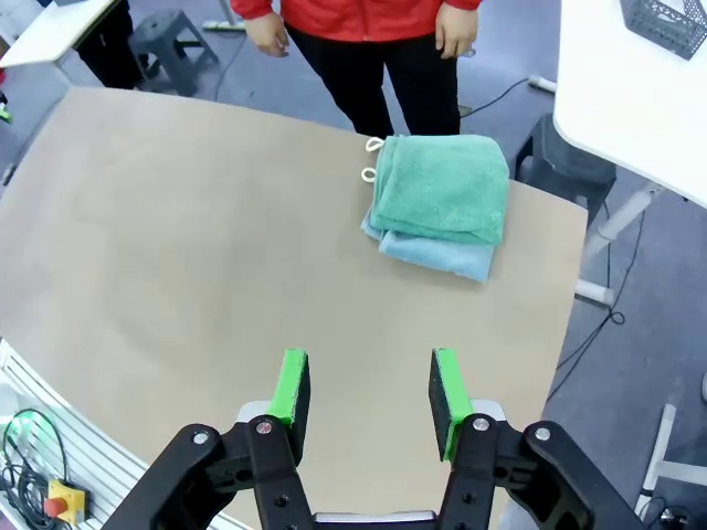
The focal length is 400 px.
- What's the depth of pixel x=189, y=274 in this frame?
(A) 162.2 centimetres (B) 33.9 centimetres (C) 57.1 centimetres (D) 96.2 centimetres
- C
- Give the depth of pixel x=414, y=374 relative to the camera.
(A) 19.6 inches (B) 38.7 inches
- A
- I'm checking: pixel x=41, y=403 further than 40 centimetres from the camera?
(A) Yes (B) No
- A
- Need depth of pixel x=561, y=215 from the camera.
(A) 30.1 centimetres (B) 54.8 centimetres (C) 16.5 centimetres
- B
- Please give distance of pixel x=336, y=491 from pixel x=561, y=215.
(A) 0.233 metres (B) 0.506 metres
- B
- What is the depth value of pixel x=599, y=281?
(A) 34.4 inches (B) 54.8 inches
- B
